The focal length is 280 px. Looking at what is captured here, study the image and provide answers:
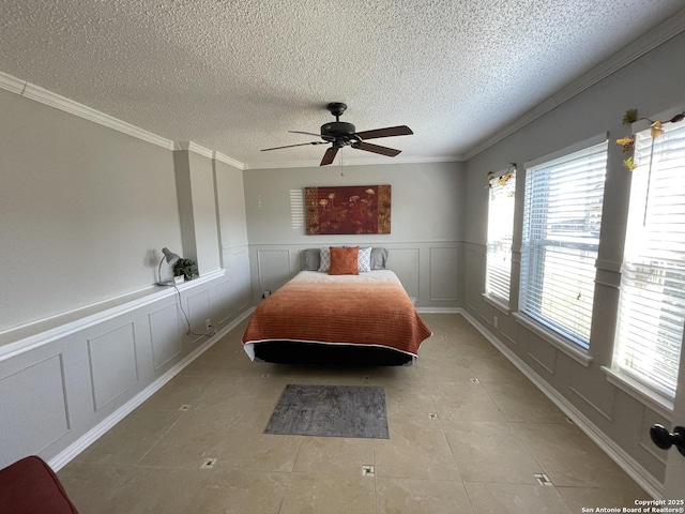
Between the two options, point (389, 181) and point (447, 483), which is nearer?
point (447, 483)

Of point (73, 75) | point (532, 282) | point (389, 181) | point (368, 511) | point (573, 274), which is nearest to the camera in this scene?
point (368, 511)

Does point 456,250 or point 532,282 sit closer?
point 532,282

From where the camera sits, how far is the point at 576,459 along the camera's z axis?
1.67 metres

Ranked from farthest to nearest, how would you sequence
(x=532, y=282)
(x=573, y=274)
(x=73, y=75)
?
1. (x=532, y=282)
2. (x=573, y=274)
3. (x=73, y=75)

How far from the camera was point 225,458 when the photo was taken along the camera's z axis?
1749 mm

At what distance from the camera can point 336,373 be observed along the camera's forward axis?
2.73 m

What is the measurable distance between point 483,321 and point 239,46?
146 inches

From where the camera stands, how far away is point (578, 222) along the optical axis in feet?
6.56

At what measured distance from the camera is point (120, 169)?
2.42 metres

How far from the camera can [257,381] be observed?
2607mm

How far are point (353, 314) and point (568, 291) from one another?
5.55 ft

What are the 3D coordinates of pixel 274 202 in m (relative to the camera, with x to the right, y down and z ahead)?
(-1.09, -0.87, 4.47)

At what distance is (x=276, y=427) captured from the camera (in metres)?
2.00

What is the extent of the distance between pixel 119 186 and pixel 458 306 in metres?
4.47

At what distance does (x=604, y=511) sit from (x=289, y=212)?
4251 millimetres

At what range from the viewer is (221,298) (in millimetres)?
3688

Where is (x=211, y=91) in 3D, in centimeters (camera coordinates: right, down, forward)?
(-93, -117, 197)

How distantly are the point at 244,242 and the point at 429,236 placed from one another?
2.92 meters

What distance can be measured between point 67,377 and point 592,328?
3468 millimetres

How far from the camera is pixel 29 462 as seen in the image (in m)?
1.20

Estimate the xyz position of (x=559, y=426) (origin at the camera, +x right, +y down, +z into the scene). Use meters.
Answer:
(1.51, 1.18, 1.94)
